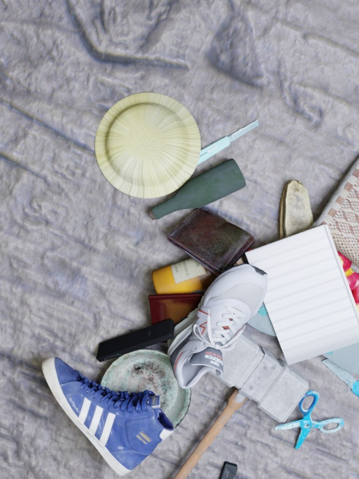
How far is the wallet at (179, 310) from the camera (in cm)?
104.0
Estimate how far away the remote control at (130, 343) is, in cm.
103.9
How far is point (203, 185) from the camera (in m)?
1.026
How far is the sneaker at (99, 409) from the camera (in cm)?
99.5
